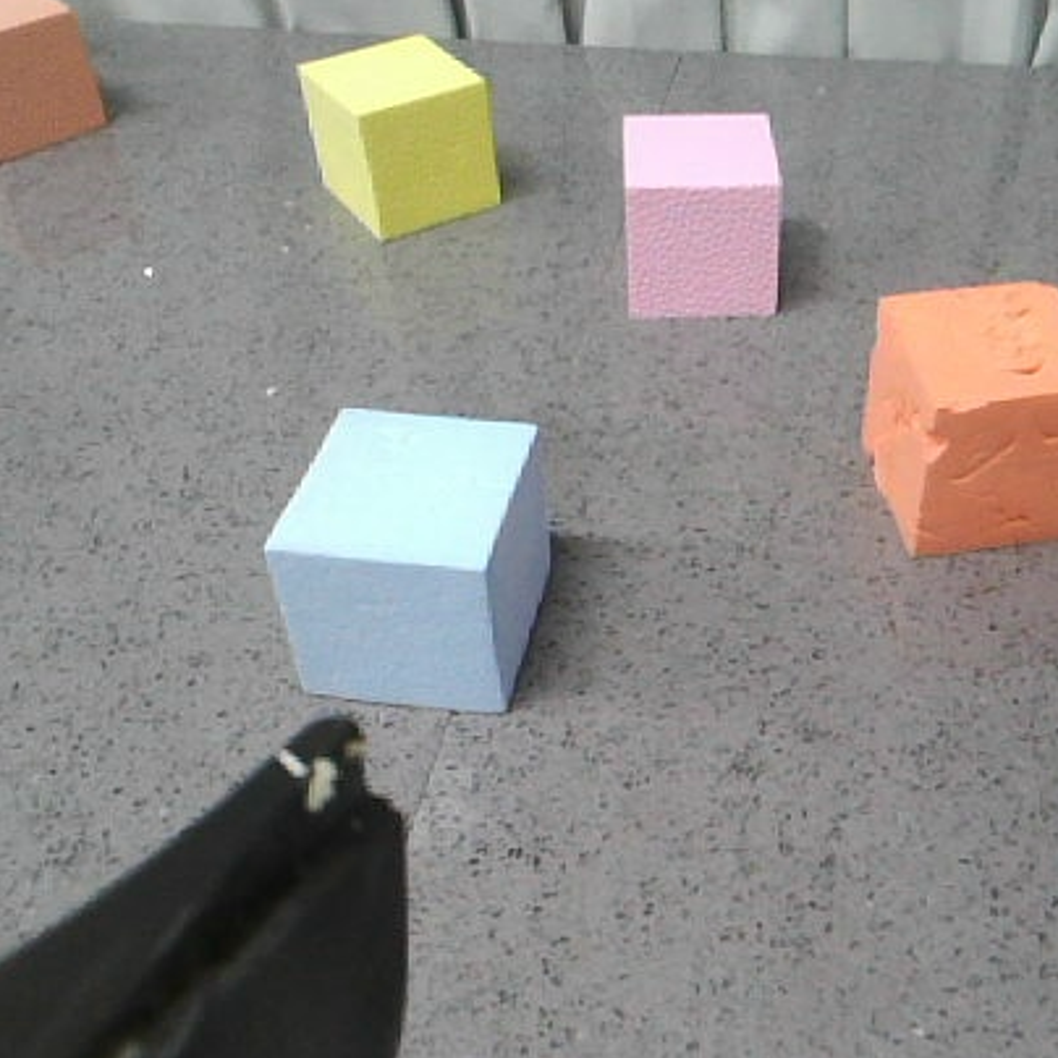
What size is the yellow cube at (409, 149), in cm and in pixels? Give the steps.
Physical size ≈ 8.4 cm
Edge pixels: (383, 43), (428, 226)
Size in the image = √((428 - 383)² + (226 - 43)²) = 188 px
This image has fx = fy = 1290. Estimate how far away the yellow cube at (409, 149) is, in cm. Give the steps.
Distance = focal length × physical size / size in the image = 1290 × 8.4 / 188 = 57.6 cm
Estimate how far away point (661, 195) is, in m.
0.489
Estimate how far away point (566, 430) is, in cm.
46.8
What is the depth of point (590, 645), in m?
0.388
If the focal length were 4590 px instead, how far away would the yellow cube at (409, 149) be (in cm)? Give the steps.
Distance = focal length × physical size / size in the image = 4590 × 8.4 / 188 = 205.1 cm
